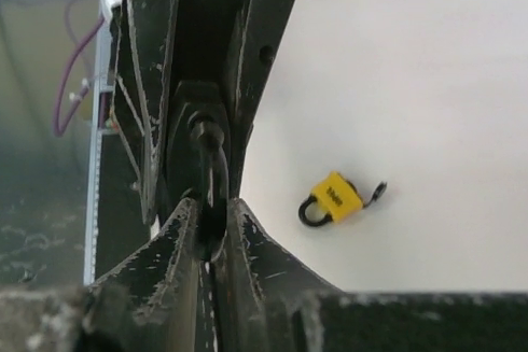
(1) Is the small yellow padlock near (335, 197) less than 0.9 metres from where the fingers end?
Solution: yes
